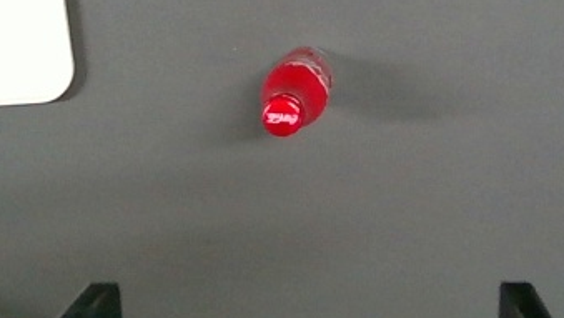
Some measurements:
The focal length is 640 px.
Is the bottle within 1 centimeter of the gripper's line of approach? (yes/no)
no
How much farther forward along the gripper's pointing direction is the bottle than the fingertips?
30.8 centimeters
